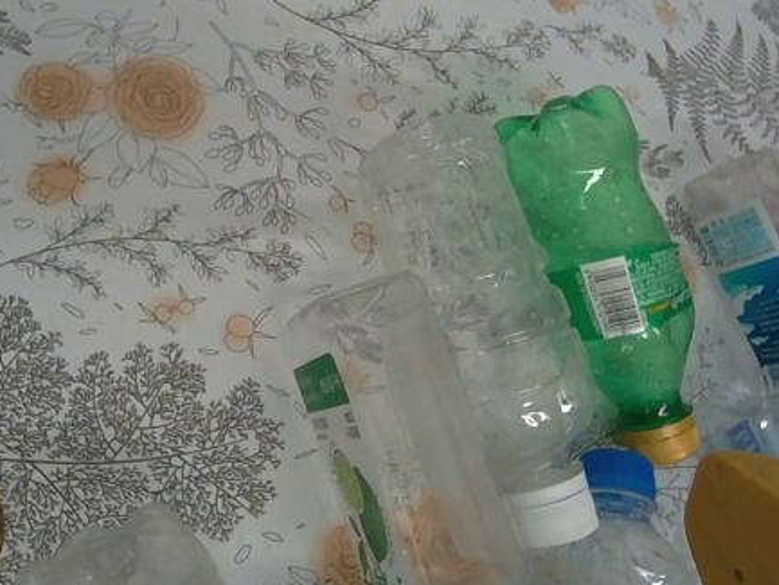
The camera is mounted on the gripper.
Should the gripper head left in the camera's view if it wants to get sideways closer to the gold cap at x=673, y=443?
(1) no
(2) yes
(1) no
If the photo were cut along a vertical line running between the gold cap at x=673, y=443 and the white cap at x=555, y=515, which piece would hold the gold cap at x=673, y=443, the left or right one?
(1) right
(2) left
(1) right
If the image is covered over from the top downward, is the green bottle at x=574, y=155 hidden before the gold cap at x=673, y=443?
(1) yes
(2) no
(1) yes
